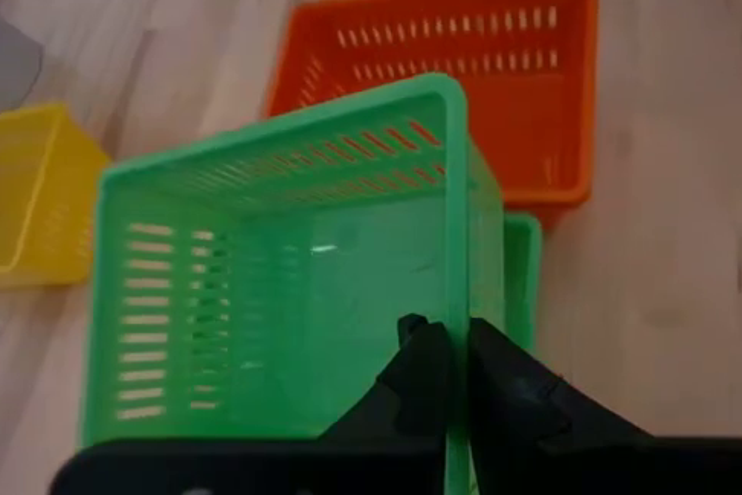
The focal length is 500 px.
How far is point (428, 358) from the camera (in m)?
0.08
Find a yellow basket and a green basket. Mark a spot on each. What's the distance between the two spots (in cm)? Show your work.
Yellow basket: at (16, 164), depth: about 36.7 cm
Green basket: at (304, 228), depth: about 18.3 cm
Gap across the image: about 26.6 cm
Depth gap = 36.7 - 18.3 = 18.4 cm
Total distance = sqrt(gap across the image^2 + depth gap^2) = sqrt(26.6^2 + 18.4^2) = 32.3 cm
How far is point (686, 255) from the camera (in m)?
0.23
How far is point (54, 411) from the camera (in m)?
0.30
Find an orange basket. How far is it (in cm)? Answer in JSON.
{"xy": [500, 34], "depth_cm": 25.4}
